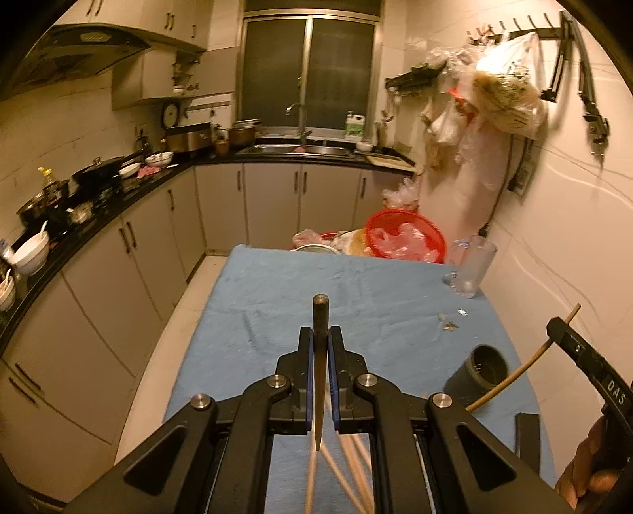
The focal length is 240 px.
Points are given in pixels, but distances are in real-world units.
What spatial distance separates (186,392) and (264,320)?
0.20 metres

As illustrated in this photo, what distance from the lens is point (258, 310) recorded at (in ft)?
1.54

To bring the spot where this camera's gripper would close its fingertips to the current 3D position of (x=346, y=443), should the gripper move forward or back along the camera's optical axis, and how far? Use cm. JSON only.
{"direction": "forward", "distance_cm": 14.8}

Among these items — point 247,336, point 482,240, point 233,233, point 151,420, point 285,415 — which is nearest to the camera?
point 285,415

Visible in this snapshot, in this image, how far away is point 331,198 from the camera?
4.966ft

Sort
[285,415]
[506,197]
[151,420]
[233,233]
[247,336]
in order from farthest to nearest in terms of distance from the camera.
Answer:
1. [233,233]
2. [151,420]
3. [506,197]
4. [247,336]
5. [285,415]

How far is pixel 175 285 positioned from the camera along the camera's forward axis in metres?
1.34

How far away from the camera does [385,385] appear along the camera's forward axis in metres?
0.07

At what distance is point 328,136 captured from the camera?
5.833 feet

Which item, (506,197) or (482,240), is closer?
(482,240)

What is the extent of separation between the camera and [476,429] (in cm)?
4.8

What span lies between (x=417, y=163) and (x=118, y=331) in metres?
1.84

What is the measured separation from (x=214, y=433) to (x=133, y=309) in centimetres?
120.3

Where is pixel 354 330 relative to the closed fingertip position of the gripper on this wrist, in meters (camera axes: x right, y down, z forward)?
(0.074, 0.079, 0.325)

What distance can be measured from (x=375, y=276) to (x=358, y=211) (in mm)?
1061

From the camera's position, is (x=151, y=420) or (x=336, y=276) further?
(x=151, y=420)

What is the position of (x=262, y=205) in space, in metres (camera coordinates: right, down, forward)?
(-0.354, -0.443, 1.555)

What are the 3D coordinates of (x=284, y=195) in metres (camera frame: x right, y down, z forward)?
(-0.202, -0.492, 1.508)

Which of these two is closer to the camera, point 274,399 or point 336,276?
point 274,399

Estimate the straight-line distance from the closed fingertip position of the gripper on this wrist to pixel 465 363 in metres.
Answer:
0.31

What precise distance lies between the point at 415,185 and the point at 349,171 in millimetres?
418

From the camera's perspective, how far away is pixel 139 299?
0.96m

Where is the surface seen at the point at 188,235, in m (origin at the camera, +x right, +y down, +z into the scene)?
(-0.851, -0.240, 1.455)

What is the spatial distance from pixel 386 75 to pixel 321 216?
1299 mm

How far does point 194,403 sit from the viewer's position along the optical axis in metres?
0.06

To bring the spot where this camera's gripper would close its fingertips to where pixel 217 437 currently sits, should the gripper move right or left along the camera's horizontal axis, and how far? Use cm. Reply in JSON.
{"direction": "left", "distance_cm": 3.2}

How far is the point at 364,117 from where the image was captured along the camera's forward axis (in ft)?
5.57
